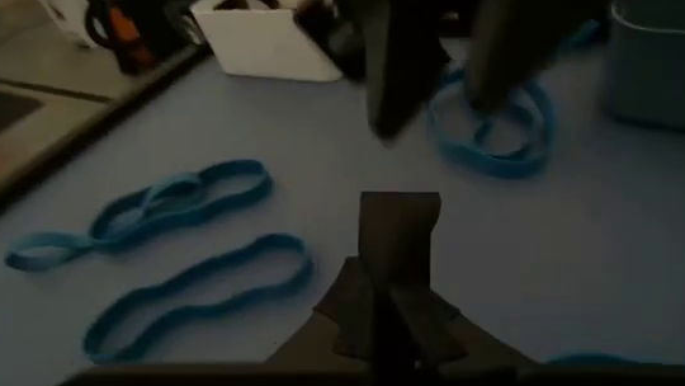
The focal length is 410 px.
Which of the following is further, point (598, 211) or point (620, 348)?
point (598, 211)

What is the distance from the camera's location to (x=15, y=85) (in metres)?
2.946

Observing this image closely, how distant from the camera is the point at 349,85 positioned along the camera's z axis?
451mm

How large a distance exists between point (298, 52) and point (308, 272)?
10.64 inches

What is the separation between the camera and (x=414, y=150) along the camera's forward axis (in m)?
0.349

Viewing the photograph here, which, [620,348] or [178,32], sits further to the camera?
[178,32]

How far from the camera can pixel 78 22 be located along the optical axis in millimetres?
3050

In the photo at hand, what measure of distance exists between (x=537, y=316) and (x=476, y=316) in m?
0.032

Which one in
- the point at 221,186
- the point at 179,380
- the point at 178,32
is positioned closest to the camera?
the point at 179,380

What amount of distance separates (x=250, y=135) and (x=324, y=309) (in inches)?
14.19

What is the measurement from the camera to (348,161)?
35.4 cm

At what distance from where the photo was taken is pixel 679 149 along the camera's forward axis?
29.4 centimetres

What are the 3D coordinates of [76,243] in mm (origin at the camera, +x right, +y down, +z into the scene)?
(-214, 40, 325)

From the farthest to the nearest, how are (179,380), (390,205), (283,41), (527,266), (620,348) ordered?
(283,41)
(527,266)
(620,348)
(390,205)
(179,380)

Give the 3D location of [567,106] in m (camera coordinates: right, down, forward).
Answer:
(0.193, -0.074, 0.353)

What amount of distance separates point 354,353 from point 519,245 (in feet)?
0.749

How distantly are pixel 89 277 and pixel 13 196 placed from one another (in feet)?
0.578

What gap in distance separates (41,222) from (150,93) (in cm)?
21.6

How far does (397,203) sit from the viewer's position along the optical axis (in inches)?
3.89

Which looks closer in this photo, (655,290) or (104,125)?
(655,290)

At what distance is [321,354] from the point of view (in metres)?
0.059

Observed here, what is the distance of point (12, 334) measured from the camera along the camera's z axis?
281 mm

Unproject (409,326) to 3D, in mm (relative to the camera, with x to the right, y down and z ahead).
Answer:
(12, 24, 72)
